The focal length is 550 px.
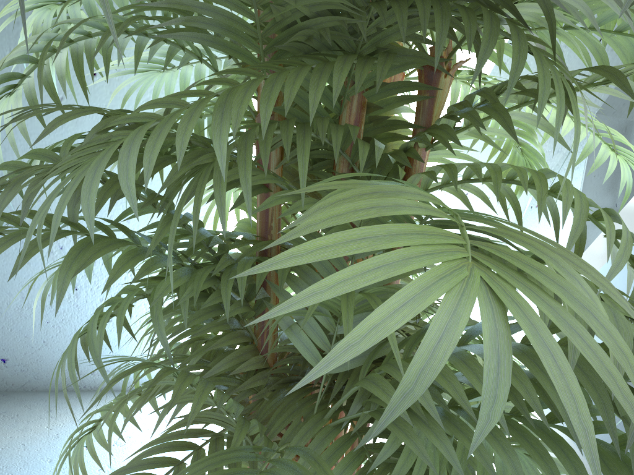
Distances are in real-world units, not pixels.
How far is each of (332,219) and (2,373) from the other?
239cm

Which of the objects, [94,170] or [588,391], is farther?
[94,170]

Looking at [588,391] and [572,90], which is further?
[572,90]

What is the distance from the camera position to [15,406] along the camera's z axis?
2.17 metres

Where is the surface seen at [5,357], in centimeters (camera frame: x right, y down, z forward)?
(-120, 47, 212)

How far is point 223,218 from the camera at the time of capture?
424mm

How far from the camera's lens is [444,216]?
0.86ft

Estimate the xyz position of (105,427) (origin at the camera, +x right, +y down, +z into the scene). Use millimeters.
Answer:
(-807, 725, 2097)

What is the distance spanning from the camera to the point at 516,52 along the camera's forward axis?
407mm

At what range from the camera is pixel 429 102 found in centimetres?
58

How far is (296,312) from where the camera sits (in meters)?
0.51

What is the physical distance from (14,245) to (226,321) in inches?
56.0

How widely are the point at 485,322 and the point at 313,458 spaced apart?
0.94 feet

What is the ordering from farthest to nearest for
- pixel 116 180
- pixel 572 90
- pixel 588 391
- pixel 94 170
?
pixel 116 180
pixel 572 90
pixel 94 170
pixel 588 391

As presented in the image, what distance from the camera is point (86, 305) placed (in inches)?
78.5

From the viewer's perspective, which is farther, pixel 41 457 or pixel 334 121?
pixel 41 457

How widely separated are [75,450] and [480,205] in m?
1.59

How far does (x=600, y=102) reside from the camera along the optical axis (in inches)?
69.3

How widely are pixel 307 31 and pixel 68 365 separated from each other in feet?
1.22

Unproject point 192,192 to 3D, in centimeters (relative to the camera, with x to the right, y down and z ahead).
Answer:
(-13, -4, 55)

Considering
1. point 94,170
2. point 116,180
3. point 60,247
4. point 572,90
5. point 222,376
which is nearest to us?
point 94,170

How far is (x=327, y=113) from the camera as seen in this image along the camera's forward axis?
1.98ft

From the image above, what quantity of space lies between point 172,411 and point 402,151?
2053 mm
